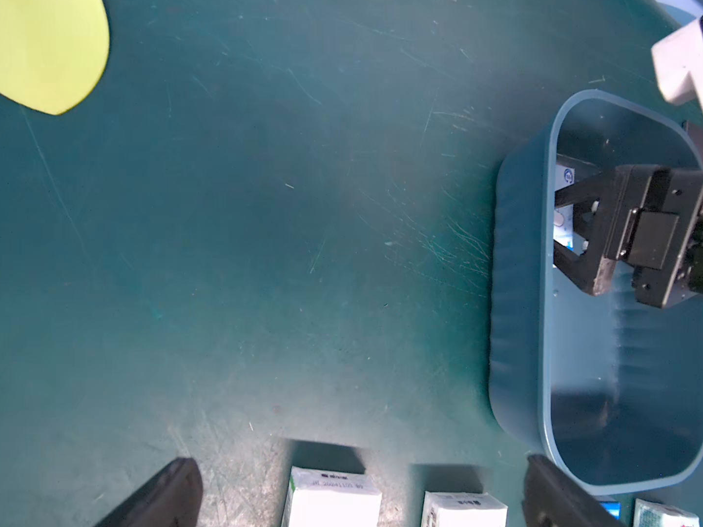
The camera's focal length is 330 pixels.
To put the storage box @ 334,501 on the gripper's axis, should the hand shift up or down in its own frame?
down
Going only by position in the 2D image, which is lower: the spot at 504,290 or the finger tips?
the finger tips
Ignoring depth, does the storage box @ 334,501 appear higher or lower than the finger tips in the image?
lower
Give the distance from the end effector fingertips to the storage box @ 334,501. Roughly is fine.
0.11 m
